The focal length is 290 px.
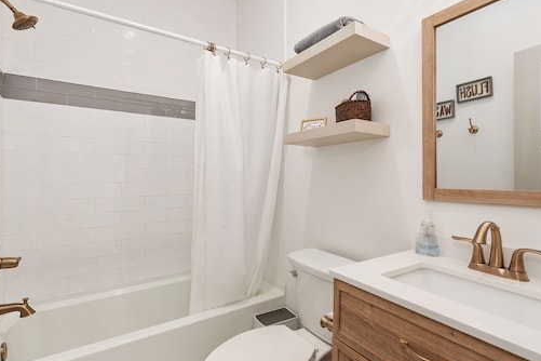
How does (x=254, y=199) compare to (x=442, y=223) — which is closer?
(x=442, y=223)

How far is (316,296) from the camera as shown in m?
1.36

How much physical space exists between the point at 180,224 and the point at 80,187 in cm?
70

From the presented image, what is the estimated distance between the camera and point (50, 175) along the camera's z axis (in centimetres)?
187

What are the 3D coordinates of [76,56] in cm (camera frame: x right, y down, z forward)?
(-125, -80, 196)

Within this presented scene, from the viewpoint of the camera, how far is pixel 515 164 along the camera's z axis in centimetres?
90

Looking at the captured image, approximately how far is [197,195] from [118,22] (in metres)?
0.97

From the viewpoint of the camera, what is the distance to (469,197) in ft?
3.25

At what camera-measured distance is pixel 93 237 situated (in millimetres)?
1997

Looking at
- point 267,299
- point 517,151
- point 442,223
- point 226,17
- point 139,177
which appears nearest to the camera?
point 517,151

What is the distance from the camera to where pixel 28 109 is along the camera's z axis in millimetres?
1821

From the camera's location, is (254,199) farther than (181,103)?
No

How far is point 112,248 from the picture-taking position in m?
2.05

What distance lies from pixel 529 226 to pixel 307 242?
110cm

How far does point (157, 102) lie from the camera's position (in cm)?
222

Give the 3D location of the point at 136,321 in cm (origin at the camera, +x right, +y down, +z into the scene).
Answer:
(-89, 95, 197)

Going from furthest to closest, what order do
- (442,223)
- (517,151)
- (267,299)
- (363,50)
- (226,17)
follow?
(226,17), (267,299), (363,50), (442,223), (517,151)

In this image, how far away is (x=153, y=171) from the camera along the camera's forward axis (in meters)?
2.19

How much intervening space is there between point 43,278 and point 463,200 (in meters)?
2.32

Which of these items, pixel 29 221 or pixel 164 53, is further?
pixel 164 53

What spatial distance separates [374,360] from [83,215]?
76.5 inches

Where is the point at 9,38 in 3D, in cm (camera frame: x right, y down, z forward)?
(-151, -82, 178)

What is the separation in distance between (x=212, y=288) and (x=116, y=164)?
1104mm
